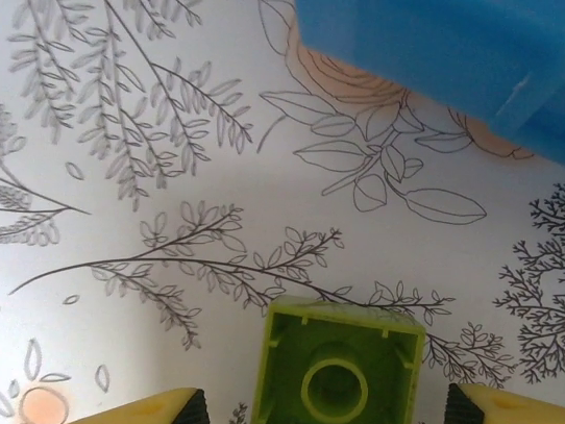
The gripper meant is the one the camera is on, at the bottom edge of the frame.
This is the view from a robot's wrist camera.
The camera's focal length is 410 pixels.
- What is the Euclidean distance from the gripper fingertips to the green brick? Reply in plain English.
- Distance from the claw tips to the green brick is estimated at 0.5cm.
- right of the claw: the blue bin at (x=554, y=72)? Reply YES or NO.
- YES.
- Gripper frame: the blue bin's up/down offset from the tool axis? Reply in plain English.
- In the wrist camera image, the vertical offset of the blue bin from the gripper's pointing line is 7.0cm up.
